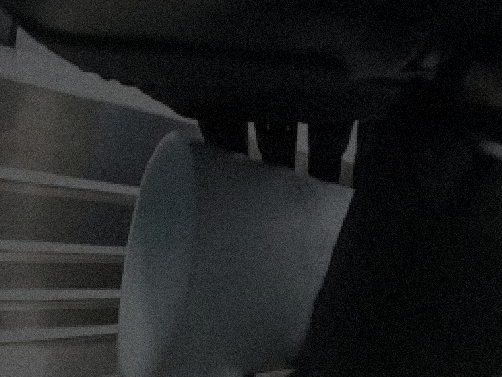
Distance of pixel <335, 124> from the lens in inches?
4.0 inches
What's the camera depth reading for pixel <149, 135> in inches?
10.4 inches
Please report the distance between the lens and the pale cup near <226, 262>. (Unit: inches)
3.0 inches
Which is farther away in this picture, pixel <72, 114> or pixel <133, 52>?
pixel <72, 114>
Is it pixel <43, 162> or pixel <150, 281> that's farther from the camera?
pixel <43, 162>
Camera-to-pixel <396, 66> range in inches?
1.9 inches
